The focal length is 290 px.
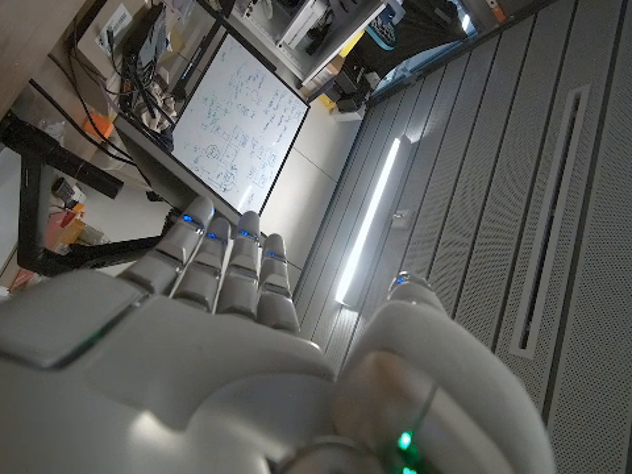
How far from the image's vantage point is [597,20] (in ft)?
5.39

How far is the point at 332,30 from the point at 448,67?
0.96m

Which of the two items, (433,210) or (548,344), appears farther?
(433,210)

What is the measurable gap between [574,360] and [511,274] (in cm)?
37.6

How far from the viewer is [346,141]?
2.98 metres

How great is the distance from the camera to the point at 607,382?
39.36 inches

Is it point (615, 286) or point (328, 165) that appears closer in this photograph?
point (615, 286)

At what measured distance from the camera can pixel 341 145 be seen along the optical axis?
2.94 m

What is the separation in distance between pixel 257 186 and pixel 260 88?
0.67 metres

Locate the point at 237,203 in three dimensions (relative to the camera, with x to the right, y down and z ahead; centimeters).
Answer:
(-56.8, -22.2, 206.5)

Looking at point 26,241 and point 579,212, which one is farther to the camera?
point 579,212

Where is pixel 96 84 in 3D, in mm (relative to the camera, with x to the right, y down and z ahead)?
(-460, -294, 587)

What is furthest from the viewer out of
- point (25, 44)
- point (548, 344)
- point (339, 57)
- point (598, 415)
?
point (339, 57)

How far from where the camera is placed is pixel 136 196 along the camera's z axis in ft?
6.43

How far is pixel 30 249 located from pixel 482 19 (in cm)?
274.3

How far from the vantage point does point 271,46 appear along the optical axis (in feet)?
7.43

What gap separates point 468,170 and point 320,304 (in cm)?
129.6

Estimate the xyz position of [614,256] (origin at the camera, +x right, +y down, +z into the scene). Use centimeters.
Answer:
(107.8, 6.6, 114.1)

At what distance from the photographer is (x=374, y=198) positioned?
212.8cm

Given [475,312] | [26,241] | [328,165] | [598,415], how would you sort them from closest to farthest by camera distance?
[26,241]
[598,415]
[475,312]
[328,165]

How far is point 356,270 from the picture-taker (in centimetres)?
200.0

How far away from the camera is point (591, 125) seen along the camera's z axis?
1415mm

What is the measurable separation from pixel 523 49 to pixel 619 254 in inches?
54.53
